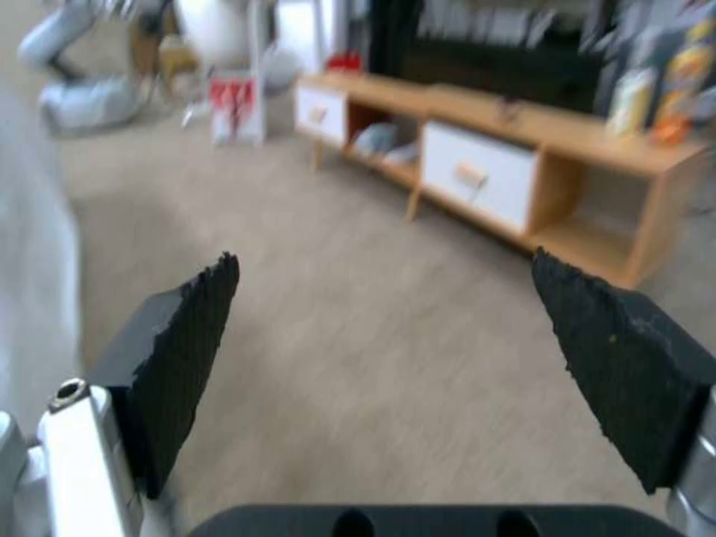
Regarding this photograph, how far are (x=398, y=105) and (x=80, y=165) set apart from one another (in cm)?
212.4

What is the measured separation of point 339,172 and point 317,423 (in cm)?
144.3

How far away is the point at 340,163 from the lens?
2207mm

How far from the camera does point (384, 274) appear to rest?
1.284 metres

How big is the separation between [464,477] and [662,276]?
1.060 meters

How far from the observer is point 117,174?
2.146 metres

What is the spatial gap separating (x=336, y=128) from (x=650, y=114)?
1233mm

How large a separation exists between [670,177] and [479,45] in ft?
2.698

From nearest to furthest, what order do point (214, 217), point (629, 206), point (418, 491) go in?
point (418, 491)
point (629, 206)
point (214, 217)

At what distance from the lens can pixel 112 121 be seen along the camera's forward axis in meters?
2.920

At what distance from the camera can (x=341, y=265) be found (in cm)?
132.9

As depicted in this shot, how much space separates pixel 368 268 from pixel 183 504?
0.799m

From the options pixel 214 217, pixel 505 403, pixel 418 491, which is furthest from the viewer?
pixel 214 217

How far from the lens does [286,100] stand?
145.29 inches

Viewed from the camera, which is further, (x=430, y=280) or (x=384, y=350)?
(x=430, y=280)

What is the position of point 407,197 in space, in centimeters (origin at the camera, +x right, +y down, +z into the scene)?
(23.1, -25.9, 180.1)

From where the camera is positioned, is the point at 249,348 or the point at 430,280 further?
the point at 430,280

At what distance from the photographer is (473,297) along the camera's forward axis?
3.876 ft

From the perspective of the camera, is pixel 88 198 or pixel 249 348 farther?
pixel 88 198

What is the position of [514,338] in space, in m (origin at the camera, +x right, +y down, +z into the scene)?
(0.436, 0.154, 1.030)

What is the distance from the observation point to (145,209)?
1735mm

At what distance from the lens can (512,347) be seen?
1.004 metres

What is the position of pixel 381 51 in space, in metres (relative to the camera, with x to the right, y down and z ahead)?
(0.135, -1.073, 2.400)
